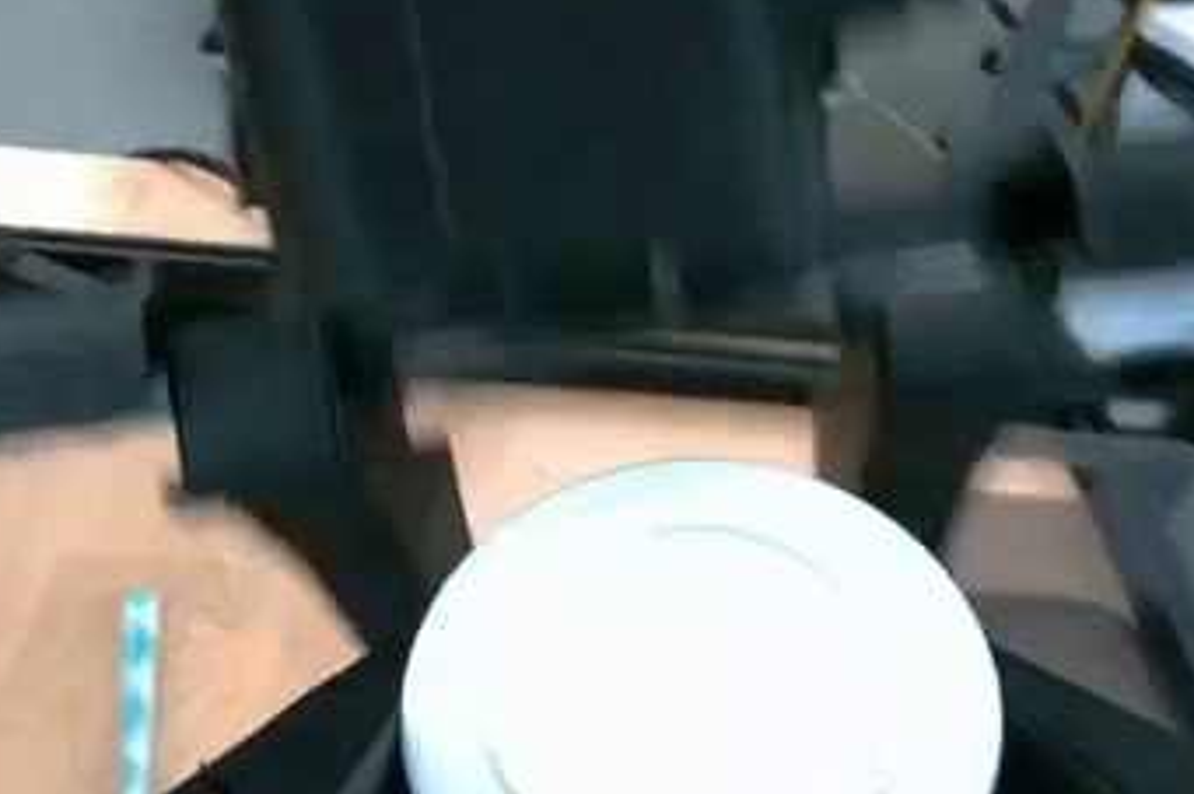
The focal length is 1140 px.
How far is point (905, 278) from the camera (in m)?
0.15
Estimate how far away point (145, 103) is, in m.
2.40
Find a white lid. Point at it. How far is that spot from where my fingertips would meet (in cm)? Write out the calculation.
Where the fingertips would meet: at (676, 676), depth ≈ 10.9 cm
White lid: at (705, 715), depth ≈ 8.6 cm
Forward = object depth − fingertip depth = 8.6 − 10.9 = -2.3 cm
Right of the fingertips ≈ 0.0 cm
Down from the fingertips ≈ -0.1 cm
Distance = √(forward² + right² + down²) = √((-2.3)² + 0.0² + (-0.1)²) = 2.3 cm
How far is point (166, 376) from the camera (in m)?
0.15
